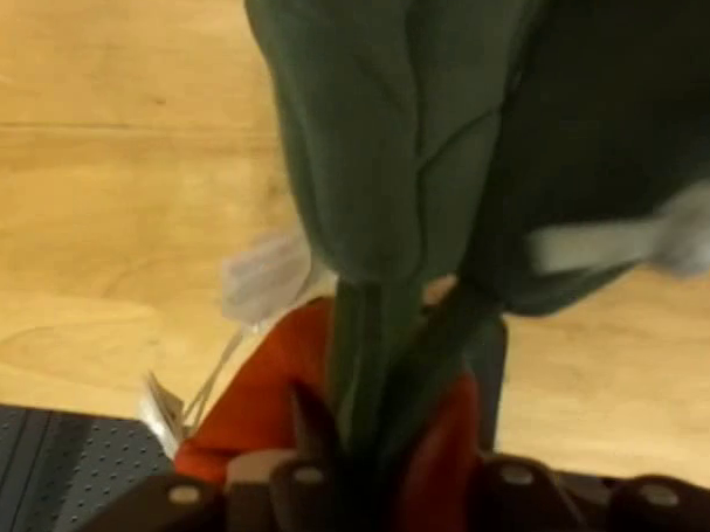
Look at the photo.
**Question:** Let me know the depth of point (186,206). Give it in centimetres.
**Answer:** about 30.6 centimetres

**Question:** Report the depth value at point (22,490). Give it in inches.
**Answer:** about 36.3 inches

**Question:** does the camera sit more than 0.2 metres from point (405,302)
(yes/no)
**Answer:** no

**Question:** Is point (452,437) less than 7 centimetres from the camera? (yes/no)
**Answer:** no

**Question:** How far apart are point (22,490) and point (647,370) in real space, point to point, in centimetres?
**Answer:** about 79.7 centimetres

